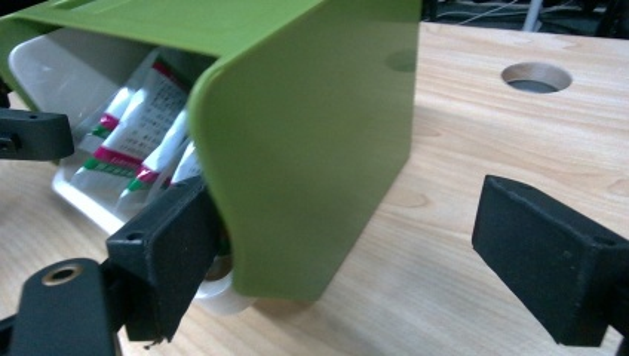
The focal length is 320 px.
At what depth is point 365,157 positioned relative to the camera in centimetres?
15.4

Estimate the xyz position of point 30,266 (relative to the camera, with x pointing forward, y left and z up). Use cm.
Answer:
(20.7, 18.3, -5.7)

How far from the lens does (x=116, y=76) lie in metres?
0.166

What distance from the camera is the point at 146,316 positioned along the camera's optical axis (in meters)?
0.064

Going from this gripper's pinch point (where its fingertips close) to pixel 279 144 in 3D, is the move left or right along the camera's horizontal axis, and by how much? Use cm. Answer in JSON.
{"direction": "left", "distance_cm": 1.9}

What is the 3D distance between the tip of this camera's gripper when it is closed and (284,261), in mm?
30

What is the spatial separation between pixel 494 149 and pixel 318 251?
5.87 inches

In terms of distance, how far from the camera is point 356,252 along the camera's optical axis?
0.176 meters

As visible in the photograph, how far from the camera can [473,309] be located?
14.6 centimetres

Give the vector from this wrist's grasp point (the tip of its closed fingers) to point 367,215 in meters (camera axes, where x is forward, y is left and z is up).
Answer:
(0.069, -0.021, -0.013)

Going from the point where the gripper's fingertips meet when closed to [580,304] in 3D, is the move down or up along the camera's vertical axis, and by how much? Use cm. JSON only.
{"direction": "down", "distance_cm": 1.7}

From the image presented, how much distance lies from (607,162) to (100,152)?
278 millimetres

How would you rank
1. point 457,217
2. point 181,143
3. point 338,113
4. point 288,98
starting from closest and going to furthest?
1. point 288,98
2. point 338,113
3. point 181,143
4. point 457,217

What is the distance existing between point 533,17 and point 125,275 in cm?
179.3

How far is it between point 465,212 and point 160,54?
18.1cm

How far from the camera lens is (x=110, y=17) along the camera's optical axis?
11.7 cm

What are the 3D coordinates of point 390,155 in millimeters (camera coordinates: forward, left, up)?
(185, -45, 14)

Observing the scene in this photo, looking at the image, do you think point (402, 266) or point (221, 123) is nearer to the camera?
point (221, 123)

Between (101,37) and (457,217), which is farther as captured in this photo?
(457,217)

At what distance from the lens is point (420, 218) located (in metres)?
0.185

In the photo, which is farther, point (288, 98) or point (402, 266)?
point (402, 266)

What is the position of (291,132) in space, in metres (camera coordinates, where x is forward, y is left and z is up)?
(0.097, 0.006, 0.014)

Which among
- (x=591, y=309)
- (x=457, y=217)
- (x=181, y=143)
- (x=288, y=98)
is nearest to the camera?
(x=591, y=309)

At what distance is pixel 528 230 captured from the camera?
75 millimetres

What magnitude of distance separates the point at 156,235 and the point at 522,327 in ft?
0.502

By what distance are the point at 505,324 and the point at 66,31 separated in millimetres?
236

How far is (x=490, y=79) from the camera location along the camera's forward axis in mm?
270
